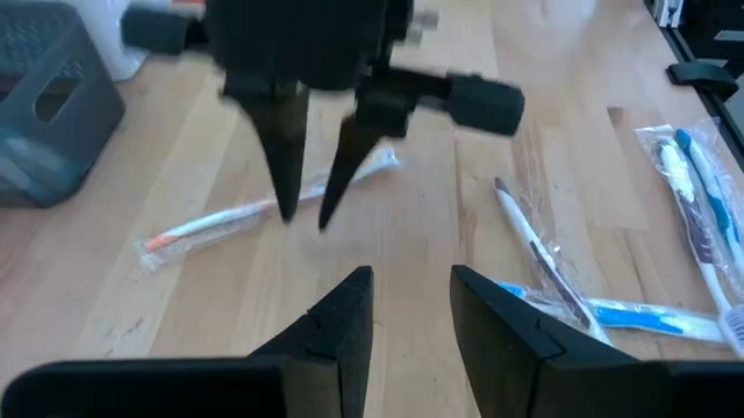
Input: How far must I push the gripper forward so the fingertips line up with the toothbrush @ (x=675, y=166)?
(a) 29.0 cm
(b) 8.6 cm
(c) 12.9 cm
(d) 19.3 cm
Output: (d)
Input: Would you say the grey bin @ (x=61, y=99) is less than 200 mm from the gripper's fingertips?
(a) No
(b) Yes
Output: (a)
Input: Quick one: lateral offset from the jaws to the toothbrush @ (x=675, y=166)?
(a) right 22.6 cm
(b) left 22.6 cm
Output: (a)
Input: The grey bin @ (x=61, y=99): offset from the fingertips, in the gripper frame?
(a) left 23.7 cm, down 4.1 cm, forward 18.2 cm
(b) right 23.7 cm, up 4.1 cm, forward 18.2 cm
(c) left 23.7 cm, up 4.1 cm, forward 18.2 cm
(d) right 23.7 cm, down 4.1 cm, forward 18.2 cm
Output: (c)
